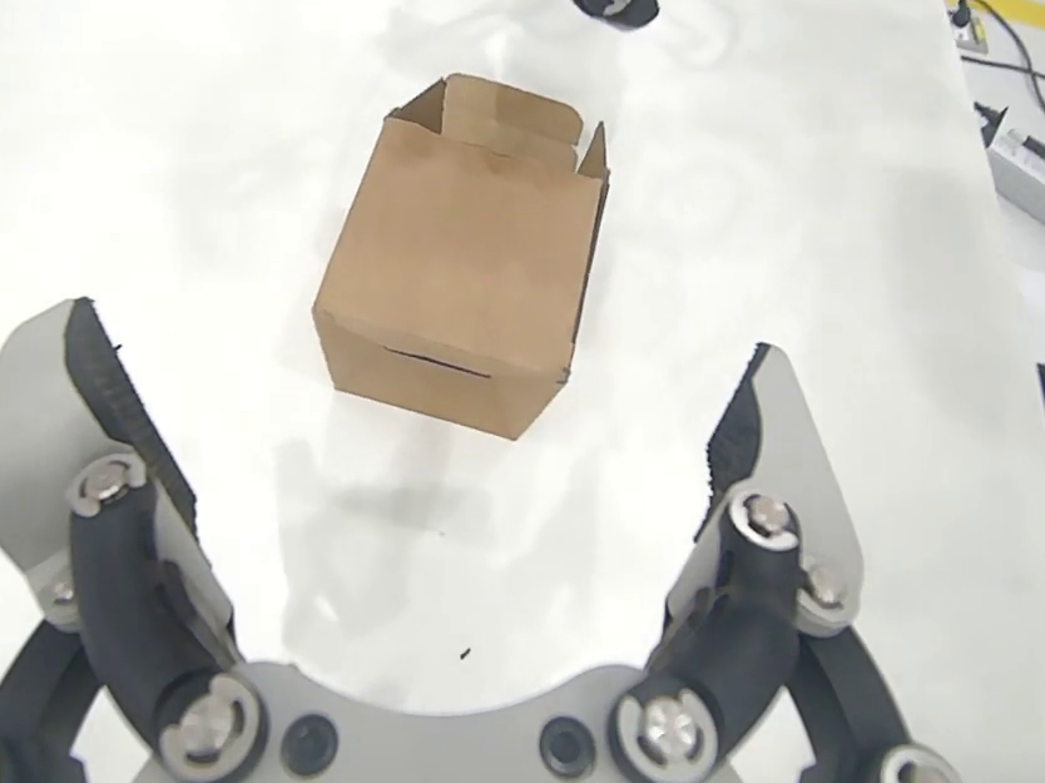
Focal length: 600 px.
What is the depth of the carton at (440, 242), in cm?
19.2
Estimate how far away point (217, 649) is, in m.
0.073
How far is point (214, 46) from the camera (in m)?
0.321
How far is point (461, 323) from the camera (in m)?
0.184
